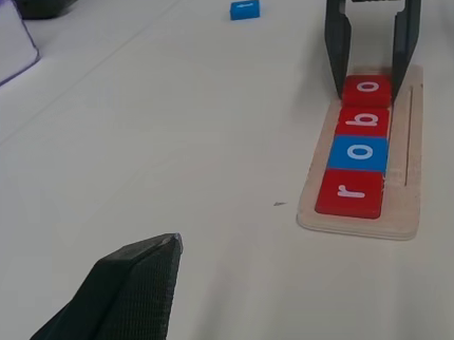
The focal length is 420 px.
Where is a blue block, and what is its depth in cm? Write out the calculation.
Location: (245, 8)
Edge pixels: (229, 11), (259, 8)
Apparent size = √((259 − 229)² + (11 − 8)²) = 30 px
Real size ≈ 3.5 cm
Depth = focal length × real size / apparent size = 420 × 3.5 / 30 = 49.0 cm
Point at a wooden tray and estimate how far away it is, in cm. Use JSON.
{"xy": [412, 153], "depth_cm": 27.8}
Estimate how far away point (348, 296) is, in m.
0.209
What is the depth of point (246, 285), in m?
0.219
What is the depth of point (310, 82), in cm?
35.7
